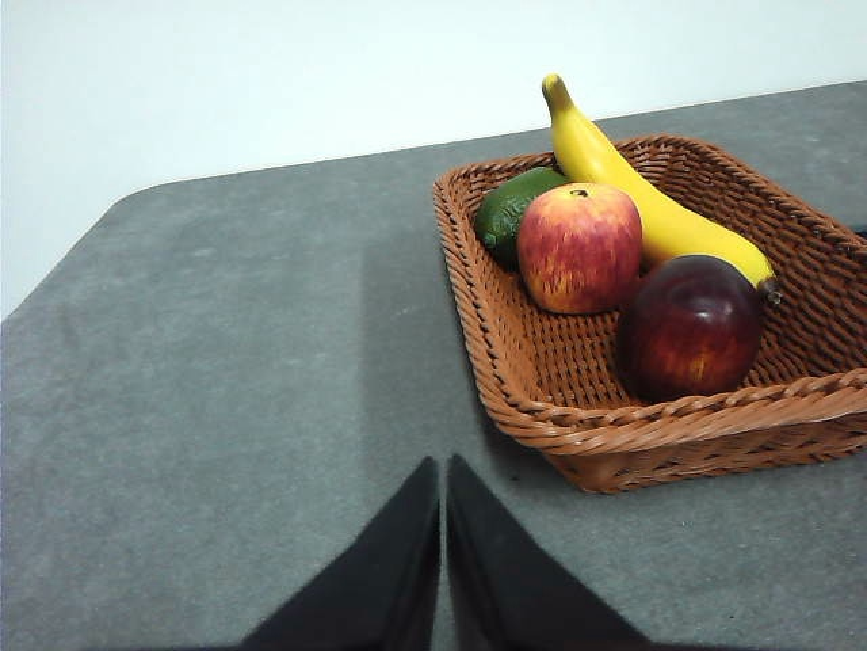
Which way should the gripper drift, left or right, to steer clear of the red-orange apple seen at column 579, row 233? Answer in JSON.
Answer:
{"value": "left"}
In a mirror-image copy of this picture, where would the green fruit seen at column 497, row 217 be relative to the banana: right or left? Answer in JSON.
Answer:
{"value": "right"}
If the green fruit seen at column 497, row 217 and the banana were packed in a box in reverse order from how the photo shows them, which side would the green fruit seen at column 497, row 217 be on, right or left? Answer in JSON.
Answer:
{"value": "right"}
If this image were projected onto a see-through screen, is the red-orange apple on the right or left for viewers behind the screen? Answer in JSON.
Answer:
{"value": "left"}
